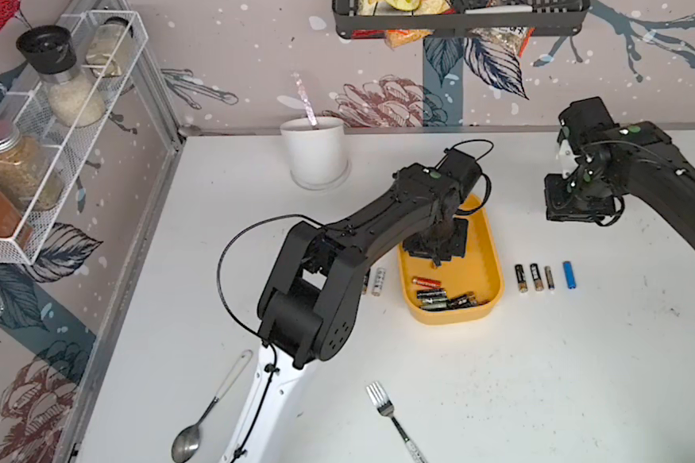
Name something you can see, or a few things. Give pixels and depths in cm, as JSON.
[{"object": "silver metal fork", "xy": [376, 391], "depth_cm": 87.5}, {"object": "clear acrylic spice rack", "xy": [68, 75], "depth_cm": 76.3}, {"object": "small clear spice jar", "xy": [106, 48], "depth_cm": 85.9}]
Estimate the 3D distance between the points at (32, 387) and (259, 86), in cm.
63.4
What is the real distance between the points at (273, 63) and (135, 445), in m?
0.711
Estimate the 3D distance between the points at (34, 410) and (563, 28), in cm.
98.7
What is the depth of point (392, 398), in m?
0.877
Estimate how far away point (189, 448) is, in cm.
83.2
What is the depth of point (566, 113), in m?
0.803
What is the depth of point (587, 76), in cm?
121.4
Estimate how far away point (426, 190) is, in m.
0.757
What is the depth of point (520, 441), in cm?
83.5
